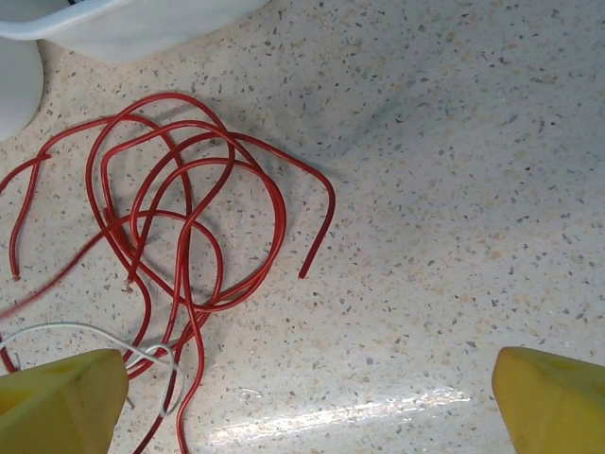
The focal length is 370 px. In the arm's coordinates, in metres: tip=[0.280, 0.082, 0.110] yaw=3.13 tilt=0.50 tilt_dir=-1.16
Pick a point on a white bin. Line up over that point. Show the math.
White bin: pixel (110, 30)
Spot straight below the gripper: (351, 296)
Error right in the picture ≈ -0.100 m
Error up in the picture ≈ 0.124 m
Picture right, in the arm's axes = (cos(yaw), sin(yaw)) = (cos(3.13), sin(3.13)) = (-1.000, 0.012)
Picture up, in the arm's axes = (-sin(yaw), cos(yaw)) = (-0.012, -1.000)
Move = error right × picture right + error up × picture up = -0.100 × (-1.000, 0.012) + 0.124 × (-0.012, -1.000) = (0.099, -0.125) m
Goal = tip + move = (0.280, 0.082) + (0.099, -0.125) = (0.379, -0.043) m
Length of the move = √(0.099² + (-0.125)²) = 0.159 m
Lined up to begin with (within 0.02 m)? 0.159 ≥ 0.02, so no
